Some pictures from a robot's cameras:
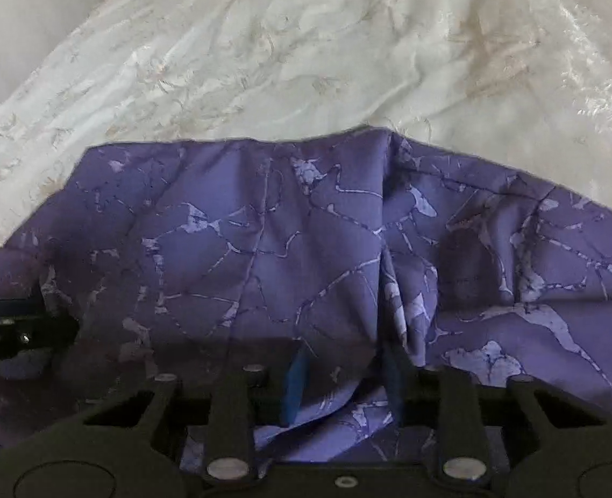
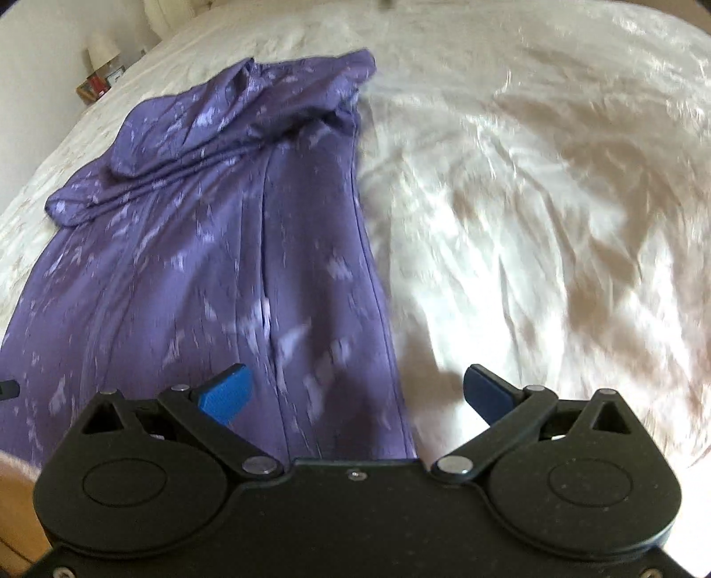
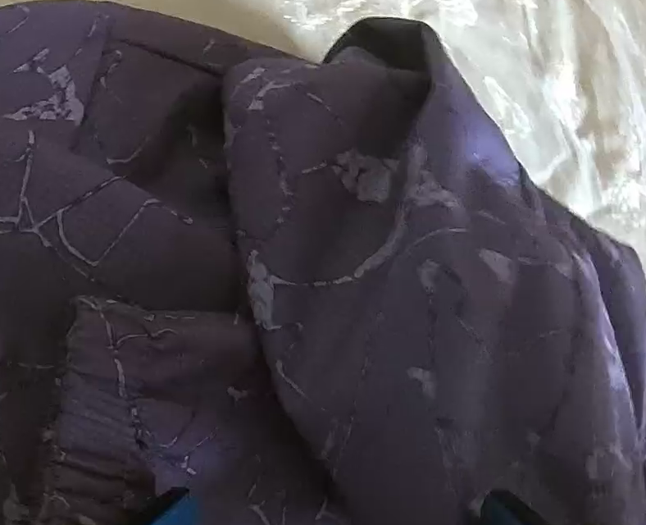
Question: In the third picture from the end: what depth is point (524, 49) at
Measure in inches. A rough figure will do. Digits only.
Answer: 9

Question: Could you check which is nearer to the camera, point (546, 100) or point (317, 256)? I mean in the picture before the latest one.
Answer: point (317, 256)

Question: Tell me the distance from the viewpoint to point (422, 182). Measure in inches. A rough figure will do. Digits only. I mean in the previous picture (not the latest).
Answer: 8

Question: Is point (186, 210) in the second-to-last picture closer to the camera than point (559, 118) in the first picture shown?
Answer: nope

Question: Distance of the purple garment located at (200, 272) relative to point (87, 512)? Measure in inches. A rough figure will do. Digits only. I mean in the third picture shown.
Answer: 3

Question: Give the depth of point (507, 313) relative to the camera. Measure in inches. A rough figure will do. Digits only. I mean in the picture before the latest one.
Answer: 7

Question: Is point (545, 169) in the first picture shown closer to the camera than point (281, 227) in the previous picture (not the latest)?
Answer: yep

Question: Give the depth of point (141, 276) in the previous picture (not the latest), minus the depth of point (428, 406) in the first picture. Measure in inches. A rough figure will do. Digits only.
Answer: 5

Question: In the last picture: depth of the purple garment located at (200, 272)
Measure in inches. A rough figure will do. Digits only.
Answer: 7

